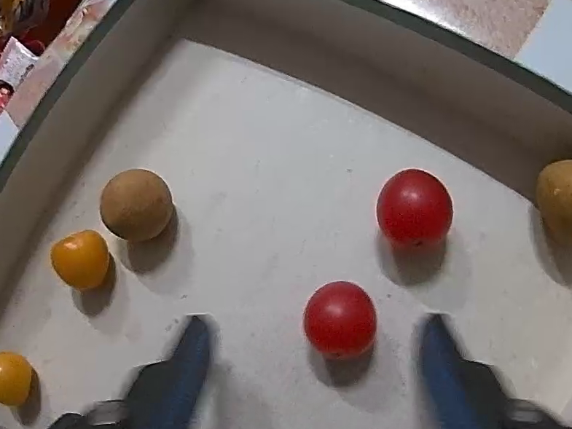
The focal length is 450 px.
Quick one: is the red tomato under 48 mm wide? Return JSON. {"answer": true}
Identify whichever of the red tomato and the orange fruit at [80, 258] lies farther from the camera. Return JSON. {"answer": "orange fruit"}
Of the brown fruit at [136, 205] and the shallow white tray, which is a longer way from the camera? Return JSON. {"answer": "shallow white tray"}
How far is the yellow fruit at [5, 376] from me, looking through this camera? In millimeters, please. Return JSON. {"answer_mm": 130}
